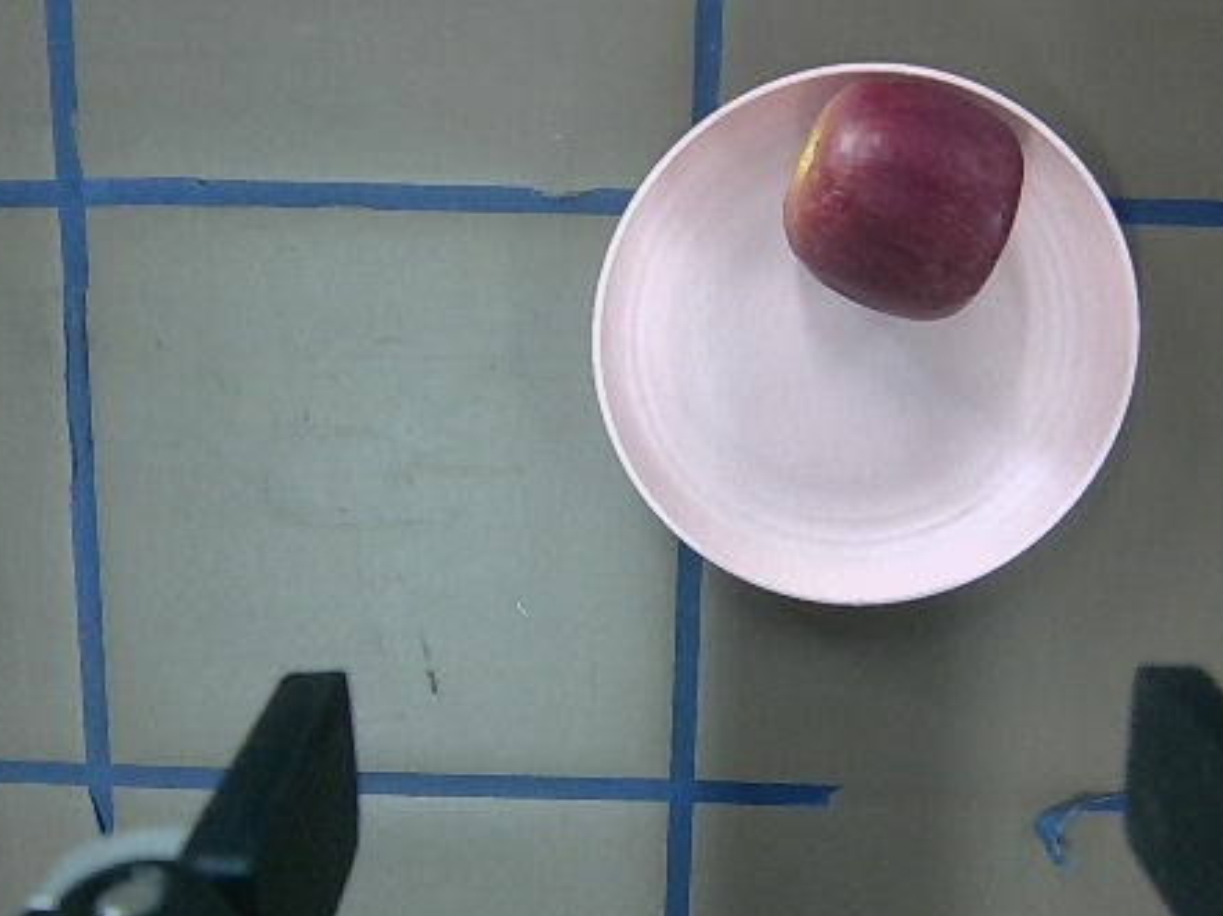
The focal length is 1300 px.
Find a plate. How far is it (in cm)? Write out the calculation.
Position in the image: (848, 452)
Opposite edges: (593, 334), (1138, 334)
Span in pixels = 1138 - 593 = 545 px
Real span ≈ 19.7 cm
Distance from the camera = focal length * real span / span in pixels = 1300 * 19.7 / 545 = 47.0 cm
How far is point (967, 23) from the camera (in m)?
0.476
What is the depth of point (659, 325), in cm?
48.6
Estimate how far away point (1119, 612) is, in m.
0.514
